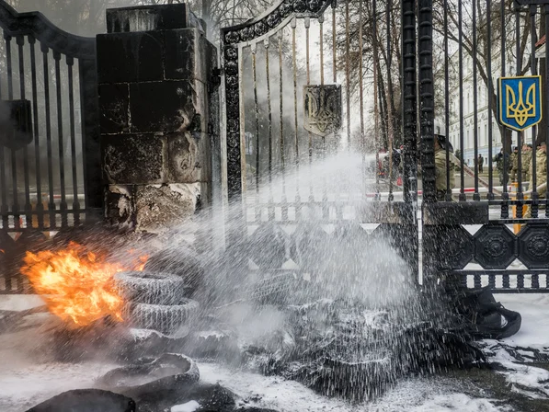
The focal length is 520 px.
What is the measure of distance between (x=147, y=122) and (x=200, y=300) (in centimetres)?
187

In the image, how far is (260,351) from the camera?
434 cm

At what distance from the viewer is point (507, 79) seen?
4.91 meters

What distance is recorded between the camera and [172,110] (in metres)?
5.12

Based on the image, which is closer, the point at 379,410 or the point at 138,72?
the point at 379,410

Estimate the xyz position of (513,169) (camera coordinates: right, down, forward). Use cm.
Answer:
(588, -89, 1281)

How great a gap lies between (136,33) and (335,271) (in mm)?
3144

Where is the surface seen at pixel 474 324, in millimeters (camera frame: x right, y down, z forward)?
(1820, 1073, 4724)

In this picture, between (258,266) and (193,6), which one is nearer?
(258,266)

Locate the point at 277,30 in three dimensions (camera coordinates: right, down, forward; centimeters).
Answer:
(3, -180, 535)

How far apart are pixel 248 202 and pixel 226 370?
6.85 ft

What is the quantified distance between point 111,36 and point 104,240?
207cm

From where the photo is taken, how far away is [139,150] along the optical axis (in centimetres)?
521

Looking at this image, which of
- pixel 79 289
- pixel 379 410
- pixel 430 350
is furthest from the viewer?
pixel 79 289

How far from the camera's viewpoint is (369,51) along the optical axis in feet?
48.7

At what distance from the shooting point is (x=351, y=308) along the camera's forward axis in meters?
4.96

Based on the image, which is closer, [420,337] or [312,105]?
[420,337]

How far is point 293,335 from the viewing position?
4567mm

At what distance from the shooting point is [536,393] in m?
3.51

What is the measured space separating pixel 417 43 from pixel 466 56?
65.1 ft

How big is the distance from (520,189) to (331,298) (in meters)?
2.14

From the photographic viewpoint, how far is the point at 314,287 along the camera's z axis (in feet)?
17.8

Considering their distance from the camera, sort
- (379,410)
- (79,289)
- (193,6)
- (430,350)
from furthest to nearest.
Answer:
(193,6) > (79,289) > (430,350) > (379,410)
